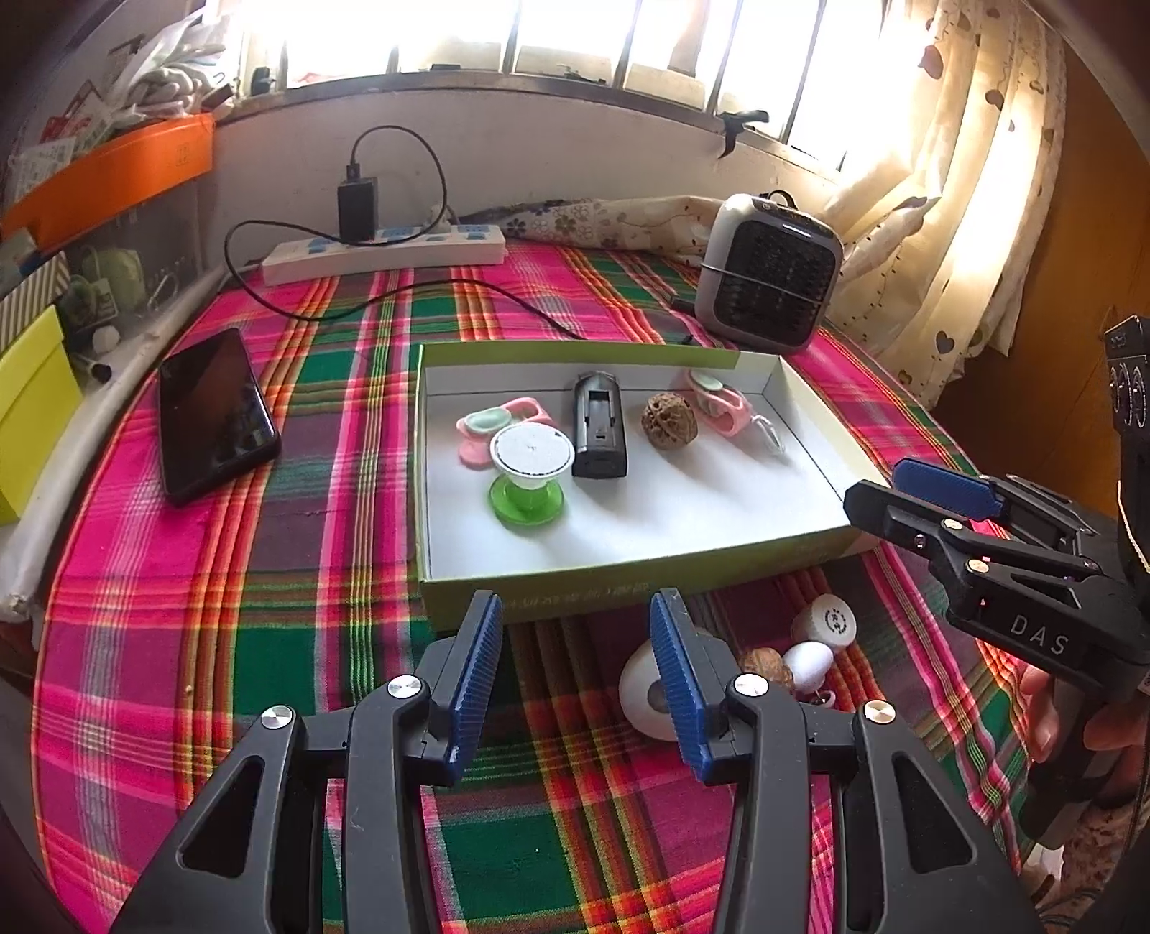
<question>Taking x to grow rightward, would the offset dx = x_object - x_centre for the black phone be negative or positive?</question>
<answer>negative</answer>
<question>In the camera image, which way should you not move to go from the black phone toward the walnut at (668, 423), right or left?</question>
<answer>left</answer>
